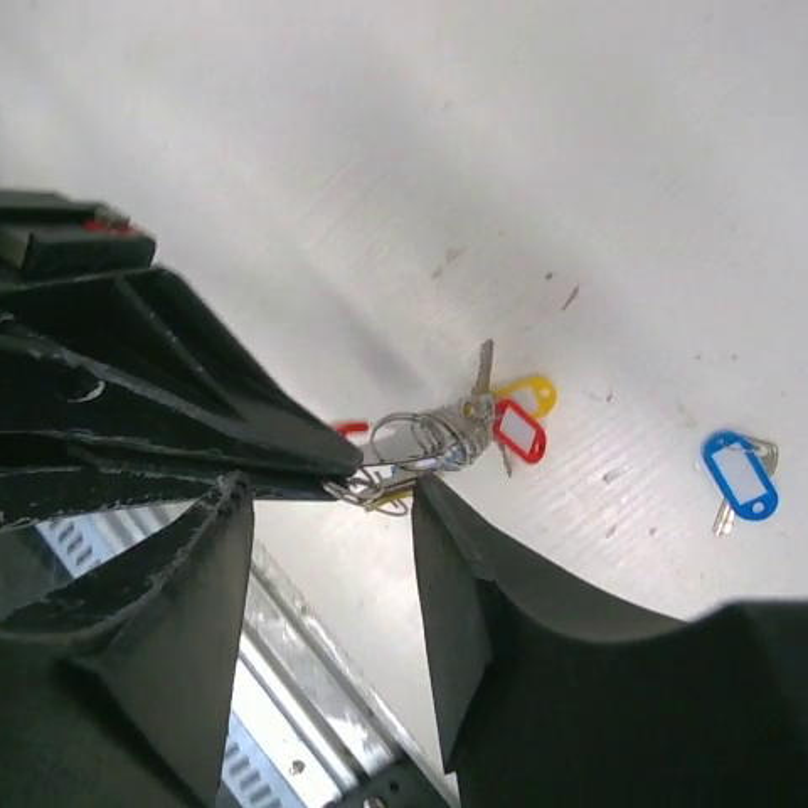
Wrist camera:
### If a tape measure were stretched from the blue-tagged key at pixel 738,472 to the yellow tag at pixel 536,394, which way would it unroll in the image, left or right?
Left

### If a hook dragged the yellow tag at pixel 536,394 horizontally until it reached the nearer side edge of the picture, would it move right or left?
Right

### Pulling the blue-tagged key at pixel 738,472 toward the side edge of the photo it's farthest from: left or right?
Left

